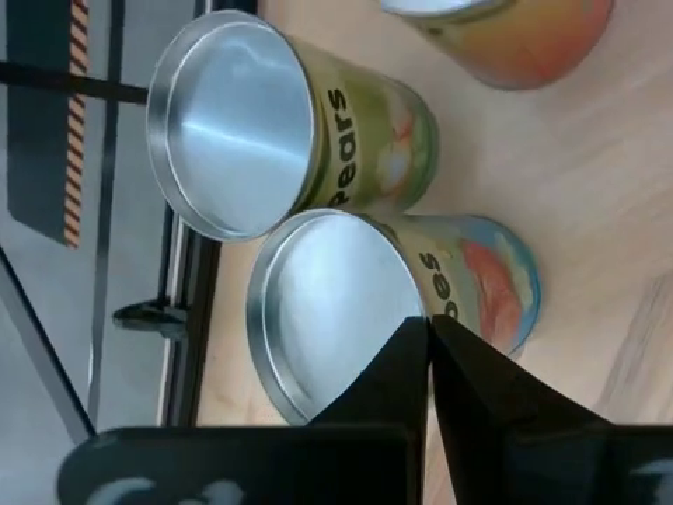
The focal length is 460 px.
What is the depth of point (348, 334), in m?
0.131
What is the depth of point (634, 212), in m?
0.180
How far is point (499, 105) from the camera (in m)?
0.196
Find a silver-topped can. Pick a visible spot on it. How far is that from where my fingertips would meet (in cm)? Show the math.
Where the fingertips would meet: at (427, 336), depth ≈ 11.0 cm
Silver-topped can: at (332, 146), depth ≈ 14.2 cm
Forward = object depth − fingertip depth = 14.2 − 11.0 = 3.2 cm
Right of the fingertips ≈ -2.7 cm
Down from the fingertips ≈ -5.4 cm
Straight-line distance = √(forward² + right² + down²) = √(3.2² + (-2.7)² + (-5.4)²) = 6.8 cm
